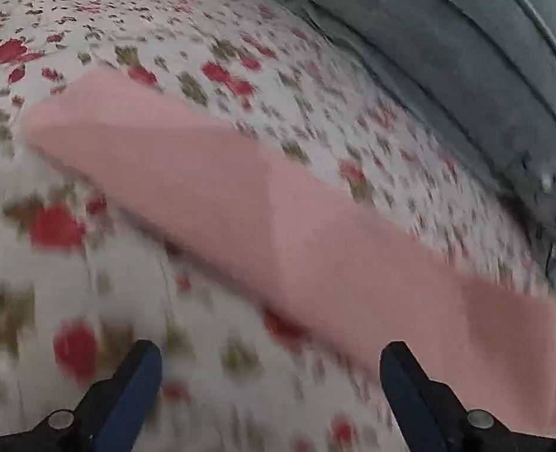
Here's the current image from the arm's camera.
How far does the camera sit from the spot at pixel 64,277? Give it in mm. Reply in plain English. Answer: Seen from the camera, the spot at pixel 64,277 lies at a depth of 100 mm.
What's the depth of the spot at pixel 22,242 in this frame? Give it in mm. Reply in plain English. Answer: In this image, the depth of the spot at pixel 22,242 is roughly 97 mm.
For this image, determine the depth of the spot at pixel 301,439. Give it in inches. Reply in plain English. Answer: The spot at pixel 301,439 appears at a camera distance of 4 in.
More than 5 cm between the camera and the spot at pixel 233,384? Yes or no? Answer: yes
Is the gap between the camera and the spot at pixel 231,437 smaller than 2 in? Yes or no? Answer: no
